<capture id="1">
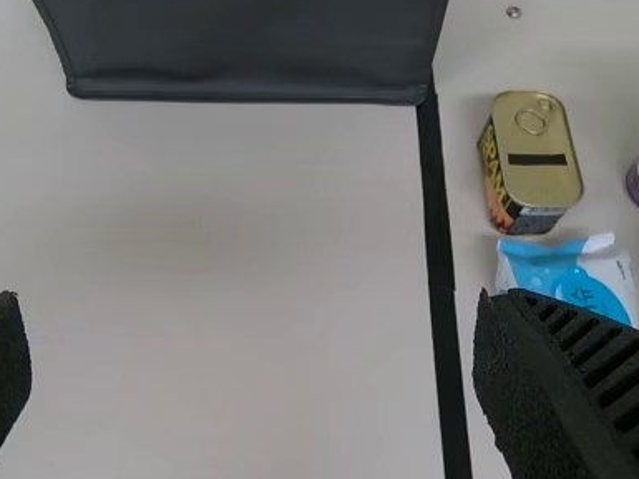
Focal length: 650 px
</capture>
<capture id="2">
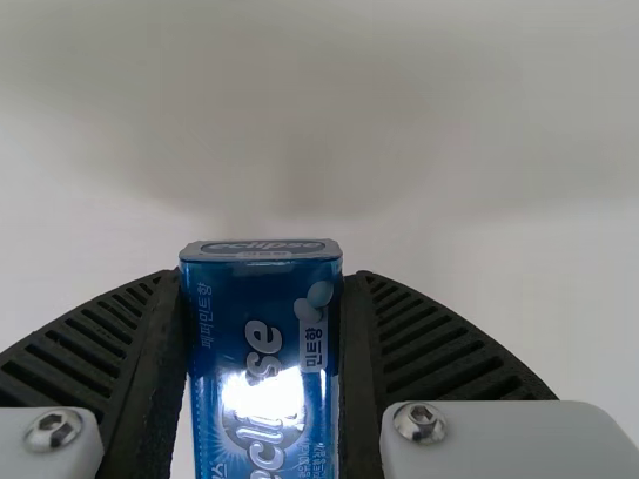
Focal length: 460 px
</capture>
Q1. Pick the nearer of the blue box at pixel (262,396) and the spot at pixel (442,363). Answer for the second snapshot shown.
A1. spot at pixel (442,363)

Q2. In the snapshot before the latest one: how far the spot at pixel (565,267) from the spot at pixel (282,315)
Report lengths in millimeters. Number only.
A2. 192

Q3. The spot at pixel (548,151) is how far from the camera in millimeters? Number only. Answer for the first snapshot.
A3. 476

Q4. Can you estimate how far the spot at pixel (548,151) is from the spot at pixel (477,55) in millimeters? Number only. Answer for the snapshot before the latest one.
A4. 145

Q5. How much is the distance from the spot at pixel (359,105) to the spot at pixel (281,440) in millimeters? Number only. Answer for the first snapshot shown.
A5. 280

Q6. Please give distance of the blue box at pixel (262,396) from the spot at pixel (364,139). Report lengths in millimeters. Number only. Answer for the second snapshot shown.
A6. 102

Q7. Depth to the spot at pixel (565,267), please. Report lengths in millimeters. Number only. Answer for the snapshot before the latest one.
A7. 431

